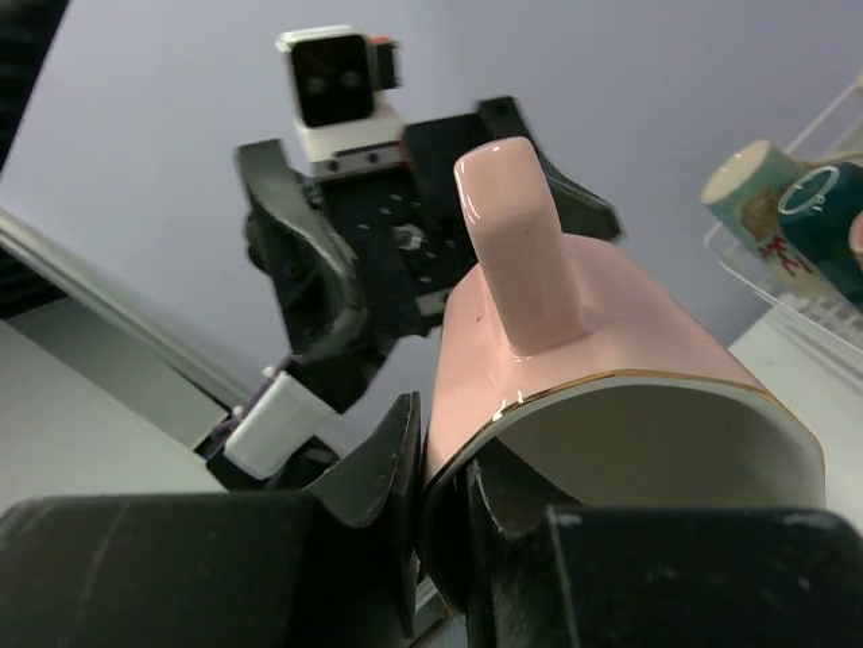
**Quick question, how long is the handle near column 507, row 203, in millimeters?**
Along its longest axis, the handle near column 507, row 203 measures 43 millimeters.

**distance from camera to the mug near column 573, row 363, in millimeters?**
The estimated depth of the mug near column 573, row 363 from the camera is 101 millimeters.

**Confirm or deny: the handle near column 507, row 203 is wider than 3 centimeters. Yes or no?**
no

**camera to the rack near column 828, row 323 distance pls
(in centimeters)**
The rack near column 828, row 323 is at a depth of 53.1 centimeters.

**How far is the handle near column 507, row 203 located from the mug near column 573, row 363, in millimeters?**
Straight-line distance, the handle near column 507, row 203 to the mug near column 573, row 363: 33 millimeters.

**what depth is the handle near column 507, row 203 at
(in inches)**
The handle near column 507, row 203 sits 3.8 inches from the camera.

